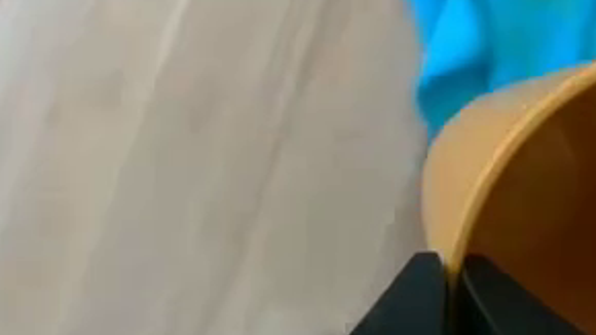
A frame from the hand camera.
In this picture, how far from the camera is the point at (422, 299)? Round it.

0.08 meters or so.

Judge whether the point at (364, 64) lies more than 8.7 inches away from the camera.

yes

